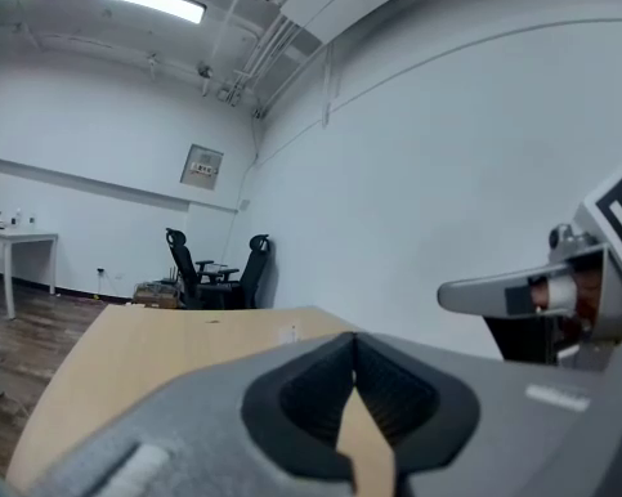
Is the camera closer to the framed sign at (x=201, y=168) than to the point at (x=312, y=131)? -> No
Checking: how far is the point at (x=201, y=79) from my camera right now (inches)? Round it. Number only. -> 76
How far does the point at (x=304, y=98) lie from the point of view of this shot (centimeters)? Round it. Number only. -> 171
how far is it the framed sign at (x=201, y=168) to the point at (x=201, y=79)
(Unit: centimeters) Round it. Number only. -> 121
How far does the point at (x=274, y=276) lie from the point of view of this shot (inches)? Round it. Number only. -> 64
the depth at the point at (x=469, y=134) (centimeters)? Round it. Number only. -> 50
